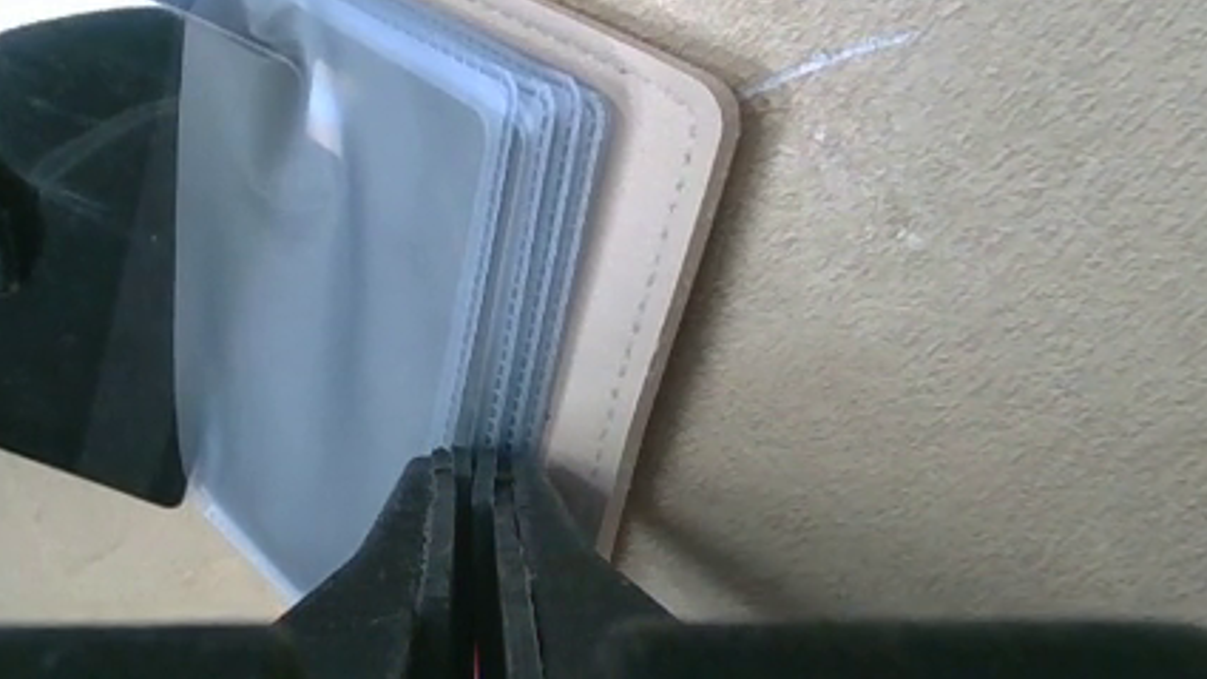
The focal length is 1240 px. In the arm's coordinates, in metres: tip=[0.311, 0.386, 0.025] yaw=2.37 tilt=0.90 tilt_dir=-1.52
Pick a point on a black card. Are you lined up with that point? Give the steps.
Black card: pixel (38, 248)
Spot straight below the gripper: (566, 467)
Error right in the picture ≈ -0.077 m
Error up in the picture ≈ 0.022 m
Picture right, in the arm's axes = (cos(yaw), sin(yaw)) = (cos(2.37), sin(2.37)) = (-0.717, 0.697)
Picture up, in the arm's axes = (-sin(yaw), cos(yaw)) = (-0.697, -0.717)
Move = error right × picture right + error up × picture up = -0.077 × (-0.717, 0.697) + 0.022 × (-0.697, -0.717) = (0.040, -0.069) m
Target = tip + move = (0.311, 0.386) + (0.040, -0.069) = (0.351, 0.317) m
Length of the move = √(0.040² + (-0.069)²) = 0.080 m
Lined up (within 0.02 m)? 0.080 ≥ 0.02, so no
